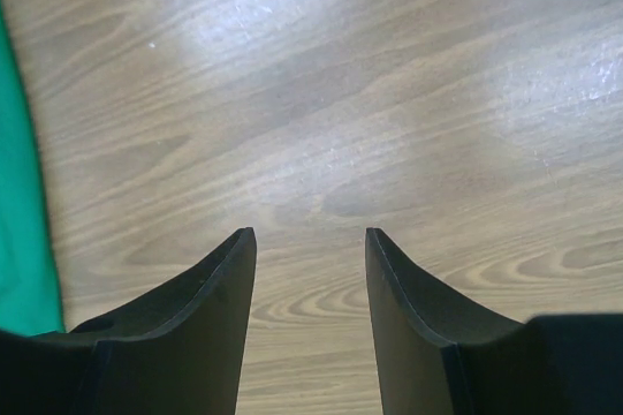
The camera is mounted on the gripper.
How far must I push the gripper forward so the fingertips line up with the green cloth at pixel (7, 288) in meters? 0.086 m
hmm, the green cloth... left of my hand or right? left
